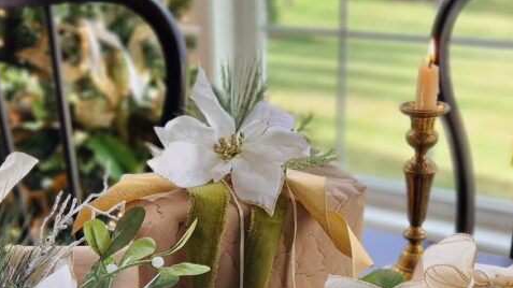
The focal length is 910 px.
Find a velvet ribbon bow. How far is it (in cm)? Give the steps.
Pixel: (251, 246)
Endpoints: (74, 229), (370, 257)
Size in the image = sqrt((370 - 74)^2 + (257 - 229)^2) = 297 px
Physical size: about 26.6 cm
Depth = focal length * physical size / size in the image = 910 * 26.6 / 297 = 81.5 cm
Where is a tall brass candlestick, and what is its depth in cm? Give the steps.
Pixel: (418, 181)
Endpoints: (409, 277), (425, 110)
Size in the image = sqrt((425 - 409)^2 + (277 - 110)^2) = 168 px
Physical size: about 17.0 cm
Depth = focal length * physical size / size in the image = 910 * 17.0 / 168 = 92.1 cm
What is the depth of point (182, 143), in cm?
81.0
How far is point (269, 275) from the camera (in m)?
0.834
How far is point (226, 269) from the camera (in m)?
0.833
